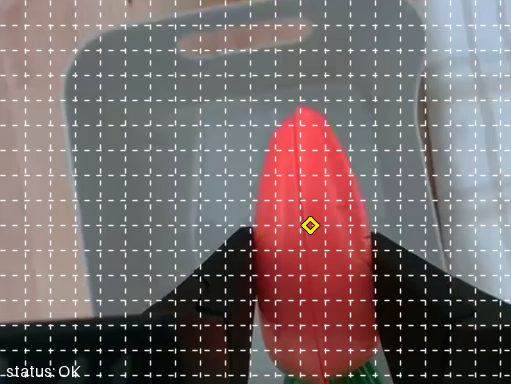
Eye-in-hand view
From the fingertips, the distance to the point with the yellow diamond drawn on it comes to 0.025 metres.
